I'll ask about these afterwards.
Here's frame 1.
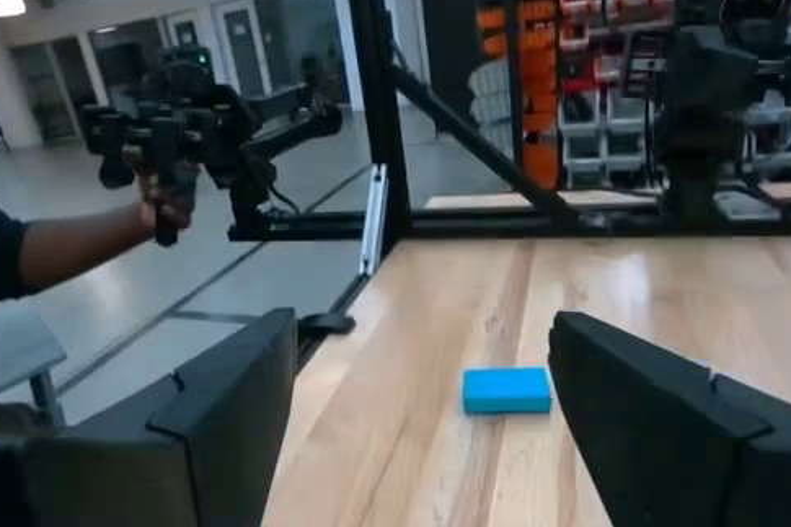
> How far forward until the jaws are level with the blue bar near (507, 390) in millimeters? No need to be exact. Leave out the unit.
221
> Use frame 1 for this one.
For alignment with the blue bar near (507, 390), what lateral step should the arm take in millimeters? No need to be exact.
right: 89
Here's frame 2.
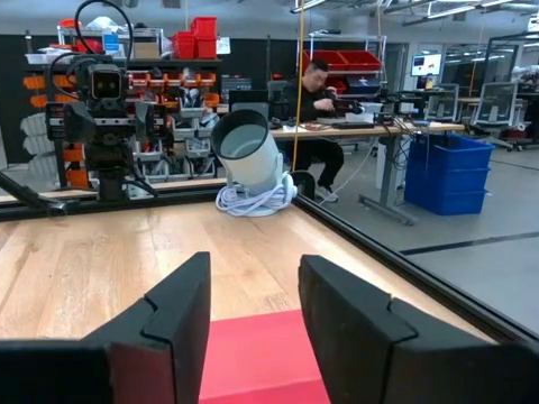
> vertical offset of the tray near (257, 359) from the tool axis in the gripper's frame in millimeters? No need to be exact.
down: 197
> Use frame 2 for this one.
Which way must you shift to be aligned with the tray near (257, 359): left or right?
right
